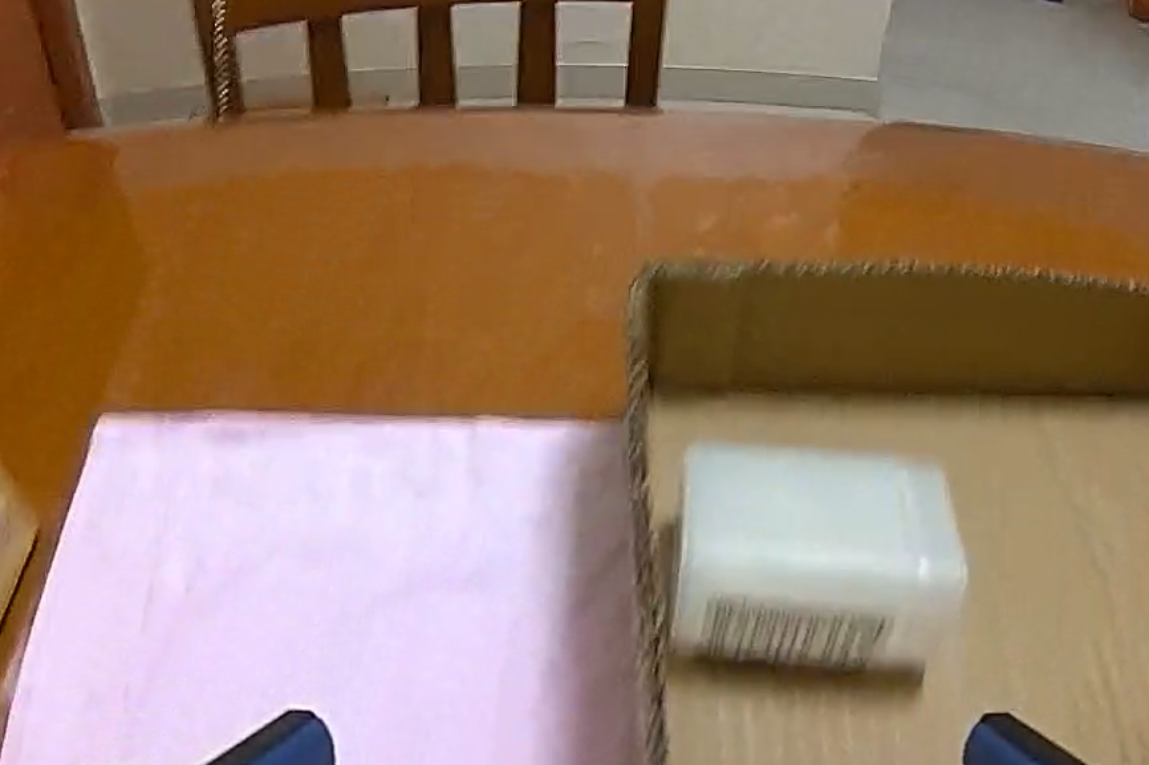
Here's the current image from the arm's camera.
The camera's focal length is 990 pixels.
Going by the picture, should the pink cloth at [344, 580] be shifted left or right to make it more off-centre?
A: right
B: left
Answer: B
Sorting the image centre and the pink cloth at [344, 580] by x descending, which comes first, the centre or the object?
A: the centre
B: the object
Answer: A
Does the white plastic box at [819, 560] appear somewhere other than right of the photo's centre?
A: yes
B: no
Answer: B
